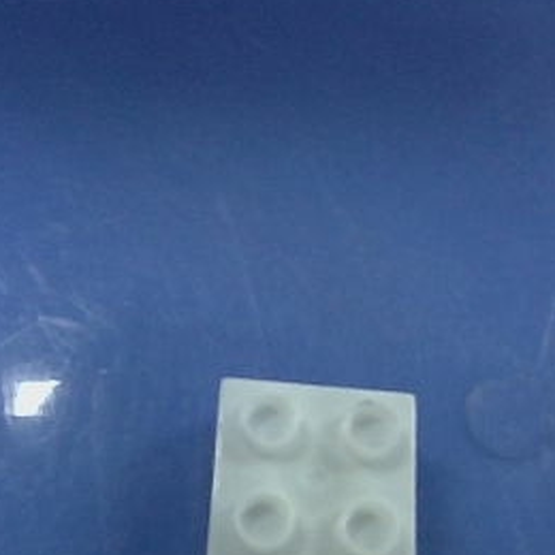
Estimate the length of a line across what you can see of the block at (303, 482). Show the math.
Actual span: about 3.1 cm
Edges: (214, 477), (412, 489)
Span in pixels = sqrt((412 - 214)^2 + (489 - 477)^2) = 198 px
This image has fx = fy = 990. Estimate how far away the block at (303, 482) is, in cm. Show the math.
Distance from the camera = focal length * actual span / span in pixels = 990 * 3.1 / 198 = 15.5 cm
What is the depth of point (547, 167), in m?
0.201
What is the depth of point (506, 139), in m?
0.203
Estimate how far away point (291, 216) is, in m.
0.193
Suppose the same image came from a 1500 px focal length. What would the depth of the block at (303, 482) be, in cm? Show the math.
Distance from the camera = focal length * actual span / span in pixels = 1500 * 3.1 / 198 = 23.5 cm
